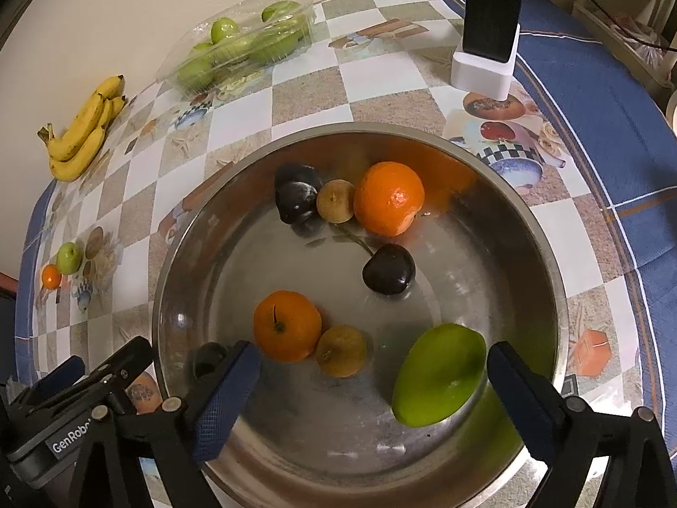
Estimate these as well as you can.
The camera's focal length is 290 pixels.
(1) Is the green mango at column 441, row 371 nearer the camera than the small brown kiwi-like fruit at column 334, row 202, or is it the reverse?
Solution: The green mango
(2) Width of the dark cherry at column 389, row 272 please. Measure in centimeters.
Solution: 2.4cm
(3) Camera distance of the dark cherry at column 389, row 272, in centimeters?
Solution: 14.5cm
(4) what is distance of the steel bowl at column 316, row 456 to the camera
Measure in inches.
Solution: 5.6in
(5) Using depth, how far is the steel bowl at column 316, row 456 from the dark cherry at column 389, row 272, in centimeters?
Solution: 11.9cm
